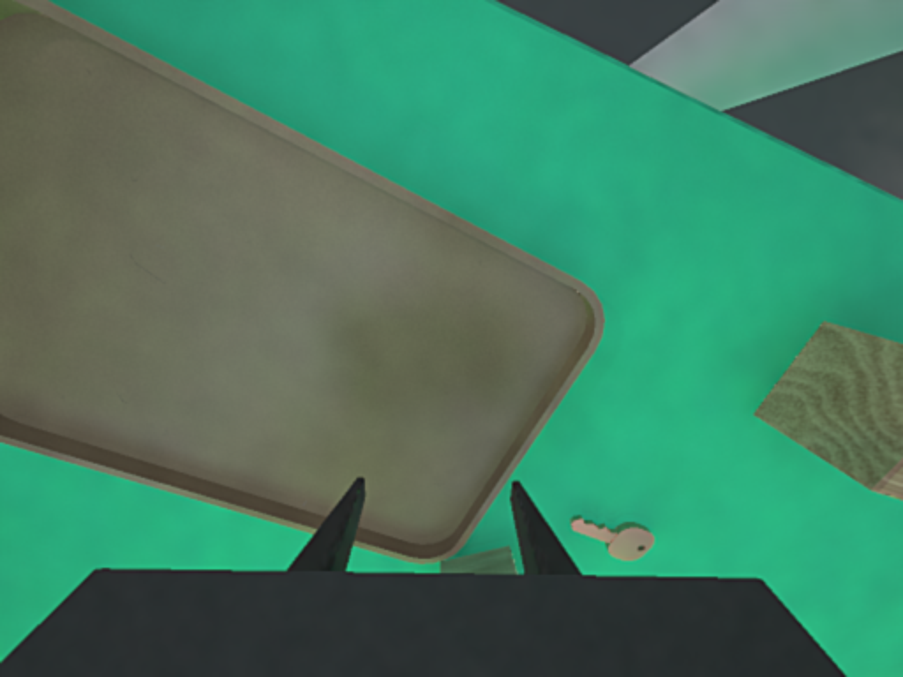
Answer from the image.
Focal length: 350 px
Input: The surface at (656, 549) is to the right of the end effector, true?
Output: Yes
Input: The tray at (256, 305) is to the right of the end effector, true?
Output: No
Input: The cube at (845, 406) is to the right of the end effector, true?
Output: Yes
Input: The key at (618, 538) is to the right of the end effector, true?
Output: Yes
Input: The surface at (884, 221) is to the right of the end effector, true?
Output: Yes
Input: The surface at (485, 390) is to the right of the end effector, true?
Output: Yes
